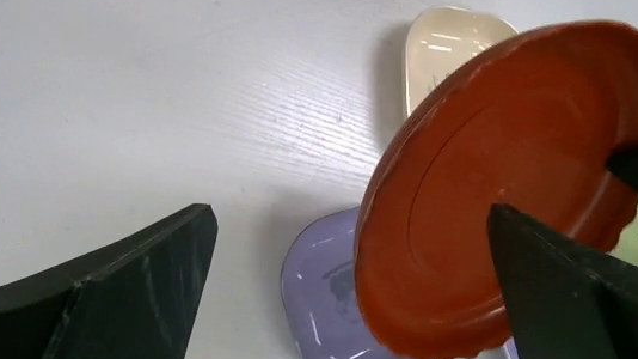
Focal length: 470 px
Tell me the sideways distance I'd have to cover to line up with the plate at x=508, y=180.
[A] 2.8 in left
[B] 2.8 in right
B
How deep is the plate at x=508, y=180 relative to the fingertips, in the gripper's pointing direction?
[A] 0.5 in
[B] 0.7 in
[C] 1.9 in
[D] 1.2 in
C
